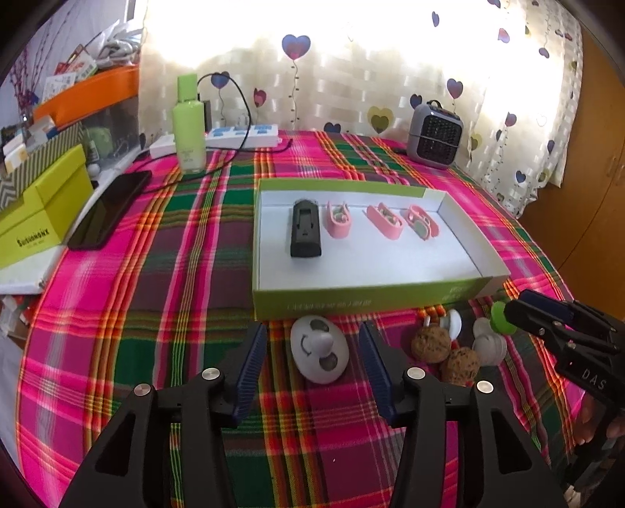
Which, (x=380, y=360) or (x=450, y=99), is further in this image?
(x=450, y=99)

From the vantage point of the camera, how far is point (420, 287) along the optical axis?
16.2 centimetres

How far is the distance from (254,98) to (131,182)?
13.53 inches

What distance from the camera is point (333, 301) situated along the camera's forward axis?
15.7 cm

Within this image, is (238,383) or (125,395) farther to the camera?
(125,395)

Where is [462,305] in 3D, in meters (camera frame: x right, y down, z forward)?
(0.142, 0.037, 0.194)

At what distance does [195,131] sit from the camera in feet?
0.887

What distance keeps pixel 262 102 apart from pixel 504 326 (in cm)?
58.4

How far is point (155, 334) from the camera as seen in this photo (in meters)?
0.146

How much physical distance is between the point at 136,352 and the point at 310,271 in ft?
0.514

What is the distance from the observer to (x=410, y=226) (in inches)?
10.41

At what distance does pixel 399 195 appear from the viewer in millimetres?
270

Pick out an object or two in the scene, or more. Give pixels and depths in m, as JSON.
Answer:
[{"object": "black phone", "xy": [109, 209], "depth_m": 0.223}, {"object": "grey heater", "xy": [434, 137], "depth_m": 0.388}, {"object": "white egg-shaped toy", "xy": [319, 350], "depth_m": 0.135}, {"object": "black block", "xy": [306, 233], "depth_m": 0.204}, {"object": "white power strip", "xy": [242, 137], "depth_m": 0.367}, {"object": "shallow green-walled box", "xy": [367, 299], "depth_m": 0.162}]

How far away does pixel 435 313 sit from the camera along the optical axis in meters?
0.185

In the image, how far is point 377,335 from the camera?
0.101 m

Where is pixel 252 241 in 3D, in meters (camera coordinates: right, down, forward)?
(-0.056, -0.023, 0.221)

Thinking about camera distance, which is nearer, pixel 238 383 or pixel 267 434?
pixel 238 383

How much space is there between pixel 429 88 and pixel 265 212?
0.584 meters
